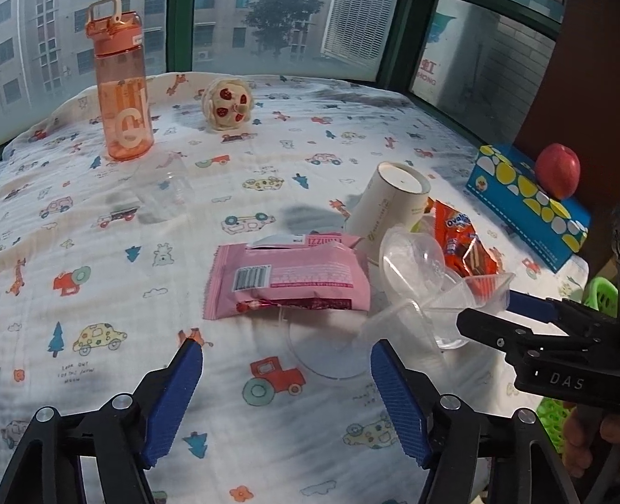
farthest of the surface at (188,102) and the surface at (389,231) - The surface at (188,102).
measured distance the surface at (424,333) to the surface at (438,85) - 104.4 centimetres.
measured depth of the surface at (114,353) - 17.2 centimetres.
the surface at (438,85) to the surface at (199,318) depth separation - 67.2 centimetres.
